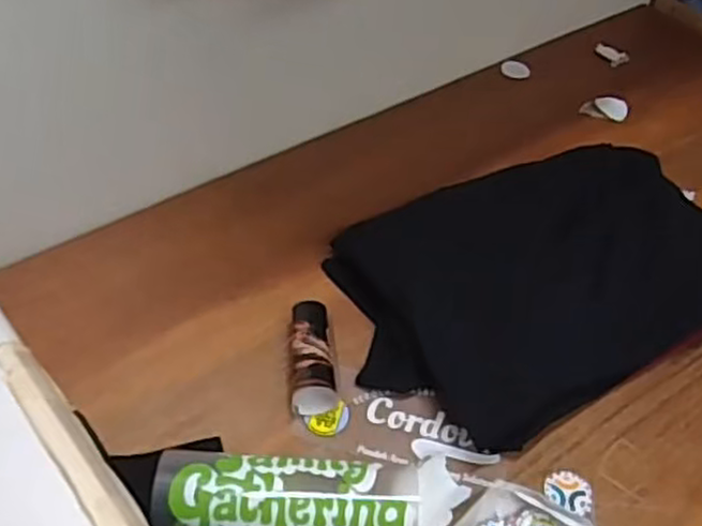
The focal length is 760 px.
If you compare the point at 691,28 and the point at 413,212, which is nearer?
the point at 413,212

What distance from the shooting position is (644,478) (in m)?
0.855

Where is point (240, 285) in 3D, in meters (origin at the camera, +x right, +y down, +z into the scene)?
(-0.146, 0.030, 1.027)

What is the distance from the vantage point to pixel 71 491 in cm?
63.9

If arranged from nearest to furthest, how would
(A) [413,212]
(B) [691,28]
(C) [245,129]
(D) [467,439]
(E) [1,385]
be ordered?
1. (E) [1,385]
2. (D) [467,439]
3. (A) [413,212]
4. (C) [245,129]
5. (B) [691,28]

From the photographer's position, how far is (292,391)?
0.894 m

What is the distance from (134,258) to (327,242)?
261 mm

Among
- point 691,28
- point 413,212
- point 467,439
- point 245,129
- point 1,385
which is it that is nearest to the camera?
point 1,385

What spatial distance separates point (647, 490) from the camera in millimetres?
844

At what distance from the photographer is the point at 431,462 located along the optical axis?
0.837m

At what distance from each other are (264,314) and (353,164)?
1.115ft

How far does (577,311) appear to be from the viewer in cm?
101.1

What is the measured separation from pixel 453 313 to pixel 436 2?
568mm

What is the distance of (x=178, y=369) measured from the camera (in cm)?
93.1

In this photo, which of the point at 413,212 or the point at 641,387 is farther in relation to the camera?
the point at 413,212

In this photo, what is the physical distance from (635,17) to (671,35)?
94mm

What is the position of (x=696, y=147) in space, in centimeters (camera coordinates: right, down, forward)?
(61.4, -20.6, 130.0)

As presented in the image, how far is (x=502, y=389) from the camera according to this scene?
35.86 inches

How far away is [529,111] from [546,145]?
0.102 metres

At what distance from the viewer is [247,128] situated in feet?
3.935

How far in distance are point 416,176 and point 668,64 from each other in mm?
658

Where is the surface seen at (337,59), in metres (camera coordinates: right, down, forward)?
(-0.022, -0.331, 1.225)

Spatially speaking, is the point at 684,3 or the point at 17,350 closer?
the point at 17,350
